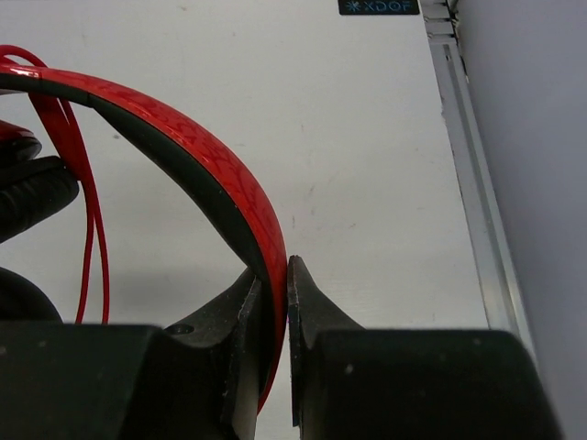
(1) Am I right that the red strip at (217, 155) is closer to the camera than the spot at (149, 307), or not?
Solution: Yes.
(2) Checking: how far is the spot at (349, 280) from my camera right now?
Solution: 36.4 centimetres.
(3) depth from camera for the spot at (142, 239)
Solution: 37.4 centimetres.
